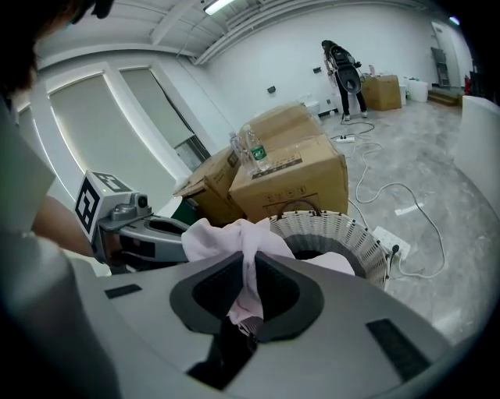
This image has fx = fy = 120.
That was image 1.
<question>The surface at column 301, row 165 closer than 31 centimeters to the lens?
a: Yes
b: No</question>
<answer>b: No</answer>
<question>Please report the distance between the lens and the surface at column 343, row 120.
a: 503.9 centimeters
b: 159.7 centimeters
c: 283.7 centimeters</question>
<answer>b: 159.7 centimeters</answer>
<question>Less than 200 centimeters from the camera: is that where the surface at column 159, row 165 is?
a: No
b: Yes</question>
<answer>b: Yes</answer>
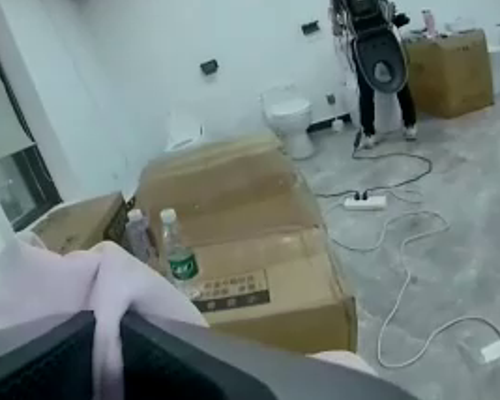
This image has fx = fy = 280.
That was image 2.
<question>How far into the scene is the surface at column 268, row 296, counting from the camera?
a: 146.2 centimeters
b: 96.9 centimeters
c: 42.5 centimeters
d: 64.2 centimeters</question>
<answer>d: 64.2 centimeters</answer>
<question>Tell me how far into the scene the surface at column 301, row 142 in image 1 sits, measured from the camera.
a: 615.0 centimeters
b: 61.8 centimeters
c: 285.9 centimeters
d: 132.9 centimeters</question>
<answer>b: 61.8 centimeters</answer>
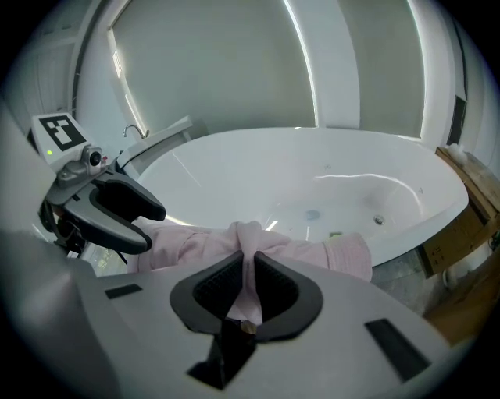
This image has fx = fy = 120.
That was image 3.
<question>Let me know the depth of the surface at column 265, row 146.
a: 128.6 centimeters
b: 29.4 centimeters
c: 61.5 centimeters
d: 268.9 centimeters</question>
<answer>c: 61.5 centimeters</answer>
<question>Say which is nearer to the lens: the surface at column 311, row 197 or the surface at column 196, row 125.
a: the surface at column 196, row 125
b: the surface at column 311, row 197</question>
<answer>b: the surface at column 311, row 197</answer>
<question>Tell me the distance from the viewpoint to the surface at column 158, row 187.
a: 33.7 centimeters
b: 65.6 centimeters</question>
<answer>a: 33.7 centimeters</answer>
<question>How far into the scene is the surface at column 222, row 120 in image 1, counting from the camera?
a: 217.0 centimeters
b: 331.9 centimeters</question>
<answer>a: 217.0 centimeters</answer>
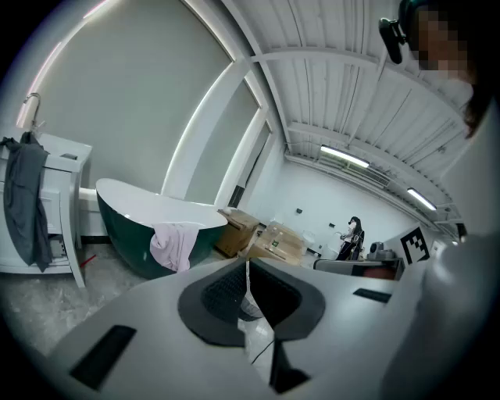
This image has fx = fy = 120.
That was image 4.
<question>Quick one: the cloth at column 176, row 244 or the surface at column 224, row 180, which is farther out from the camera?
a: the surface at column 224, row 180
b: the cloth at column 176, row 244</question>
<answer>a: the surface at column 224, row 180</answer>
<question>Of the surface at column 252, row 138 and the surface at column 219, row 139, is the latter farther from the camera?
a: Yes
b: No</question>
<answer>b: No</answer>
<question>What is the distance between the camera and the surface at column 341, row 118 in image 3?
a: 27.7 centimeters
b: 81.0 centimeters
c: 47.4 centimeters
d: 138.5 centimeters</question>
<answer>c: 47.4 centimeters</answer>
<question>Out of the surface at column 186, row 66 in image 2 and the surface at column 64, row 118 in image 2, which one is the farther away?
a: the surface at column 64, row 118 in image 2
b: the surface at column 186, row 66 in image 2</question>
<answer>b: the surface at column 186, row 66 in image 2</answer>
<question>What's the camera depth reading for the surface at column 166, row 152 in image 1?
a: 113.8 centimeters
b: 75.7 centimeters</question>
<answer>a: 113.8 centimeters</answer>
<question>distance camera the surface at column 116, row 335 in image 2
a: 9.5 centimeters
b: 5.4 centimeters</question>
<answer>a: 9.5 centimeters</answer>
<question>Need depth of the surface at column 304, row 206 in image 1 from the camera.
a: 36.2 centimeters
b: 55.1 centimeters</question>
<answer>b: 55.1 centimeters</answer>
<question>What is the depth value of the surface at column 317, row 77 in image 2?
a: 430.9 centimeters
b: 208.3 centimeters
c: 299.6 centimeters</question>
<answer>c: 299.6 centimeters</answer>
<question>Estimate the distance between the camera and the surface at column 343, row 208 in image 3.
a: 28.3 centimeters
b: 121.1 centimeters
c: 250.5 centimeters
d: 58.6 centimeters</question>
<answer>d: 58.6 centimeters</answer>
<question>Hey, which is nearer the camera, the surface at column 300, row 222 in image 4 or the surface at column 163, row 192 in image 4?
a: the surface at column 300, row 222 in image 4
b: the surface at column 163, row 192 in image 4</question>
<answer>b: the surface at column 163, row 192 in image 4</answer>
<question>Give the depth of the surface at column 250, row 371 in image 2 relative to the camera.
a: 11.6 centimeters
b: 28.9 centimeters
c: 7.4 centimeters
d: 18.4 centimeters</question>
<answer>c: 7.4 centimeters</answer>
